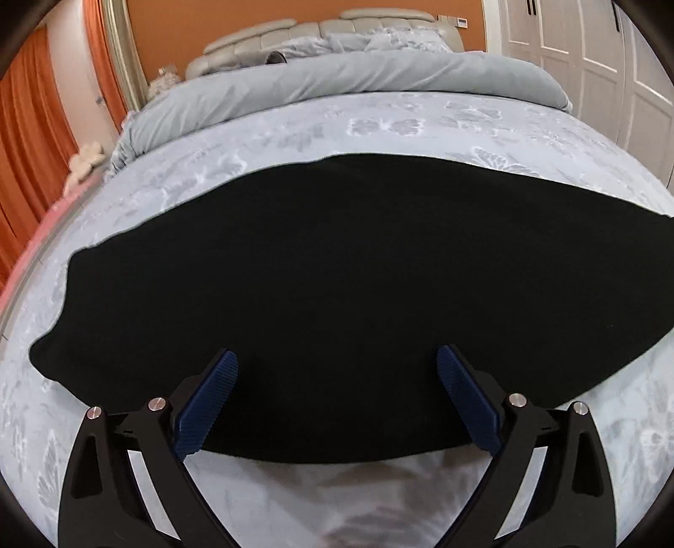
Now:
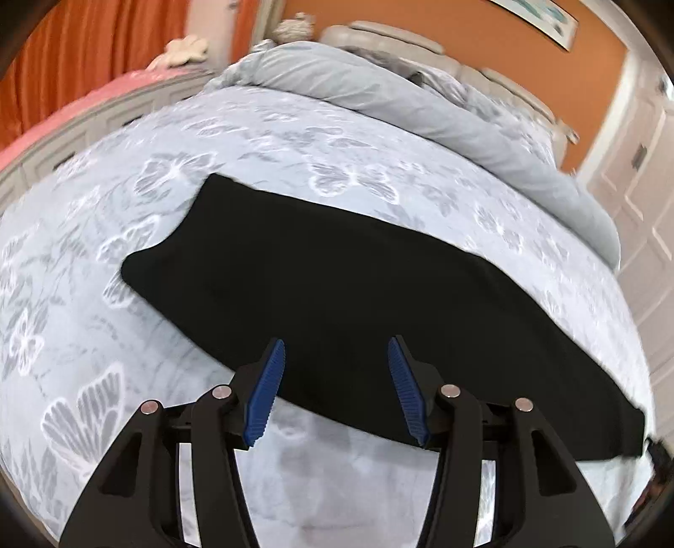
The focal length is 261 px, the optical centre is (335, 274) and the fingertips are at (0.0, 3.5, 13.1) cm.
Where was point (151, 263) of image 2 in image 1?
[59, 348]
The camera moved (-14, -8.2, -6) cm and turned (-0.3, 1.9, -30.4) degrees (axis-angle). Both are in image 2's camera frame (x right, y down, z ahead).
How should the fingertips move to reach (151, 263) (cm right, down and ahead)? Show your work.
Same point in image 1: (59, 348)
Lens distortion: too large to triangulate
Depth ≈ 18.8 cm
Right of the camera ≈ -16.3 cm
Down from the camera ≈ -1.0 cm
From the fingertips = (right, down, depth) - fingertips = (-16.3, -1.0, 18.8) - (0.0, 3.5, 13.1) = (-16.3, -4.5, 5.7) cm
Is that point where the fingertips would close? no
